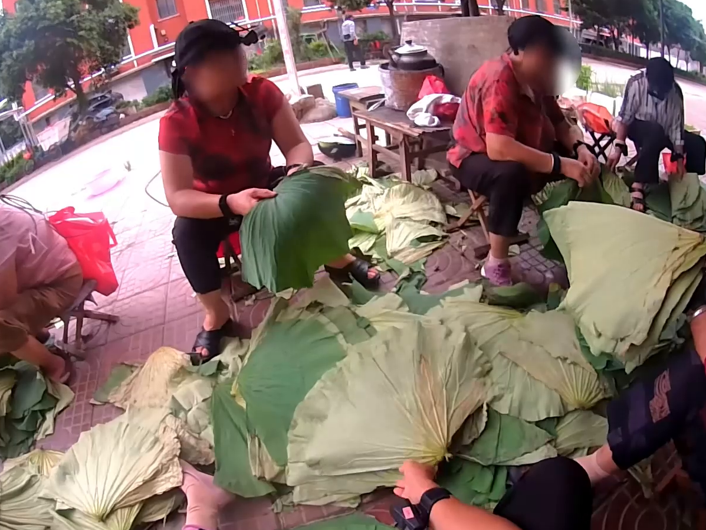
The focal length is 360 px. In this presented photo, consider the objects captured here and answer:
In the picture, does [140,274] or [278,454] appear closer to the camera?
[278,454]

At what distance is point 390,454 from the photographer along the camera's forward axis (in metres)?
0.701

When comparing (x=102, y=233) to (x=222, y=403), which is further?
(x=102, y=233)

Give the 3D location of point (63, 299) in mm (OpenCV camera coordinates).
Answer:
(-1085, 119, 1035)

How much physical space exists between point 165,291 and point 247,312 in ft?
1.611

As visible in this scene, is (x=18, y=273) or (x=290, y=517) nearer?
(x=290, y=517)

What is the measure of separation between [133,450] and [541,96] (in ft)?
5.577

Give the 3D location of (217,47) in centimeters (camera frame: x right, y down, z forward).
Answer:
(-34.8, -58.1, 78.3)

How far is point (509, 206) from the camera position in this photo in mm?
988

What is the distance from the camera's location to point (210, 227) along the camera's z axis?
941 mm

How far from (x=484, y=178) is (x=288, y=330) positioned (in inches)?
30.75

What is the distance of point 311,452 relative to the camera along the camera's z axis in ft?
2.451

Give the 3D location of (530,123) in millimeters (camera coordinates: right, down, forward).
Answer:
(599, -477, 1043)

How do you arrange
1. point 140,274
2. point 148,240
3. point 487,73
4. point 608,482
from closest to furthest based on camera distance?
point 608,482
point 487,73
point 140,274
point 148,240

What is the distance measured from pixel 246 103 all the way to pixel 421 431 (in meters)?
0.988

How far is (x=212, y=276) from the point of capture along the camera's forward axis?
41.20 inches

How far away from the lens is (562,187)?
0.951 m

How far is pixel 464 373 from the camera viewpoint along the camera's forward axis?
0.807 metres

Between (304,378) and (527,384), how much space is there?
57.0cm

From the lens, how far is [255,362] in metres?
0.947

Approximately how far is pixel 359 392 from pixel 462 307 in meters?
0.370

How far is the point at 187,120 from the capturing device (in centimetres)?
87.0

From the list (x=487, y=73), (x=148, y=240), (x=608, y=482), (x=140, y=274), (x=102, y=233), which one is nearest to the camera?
(x=608, y=482)
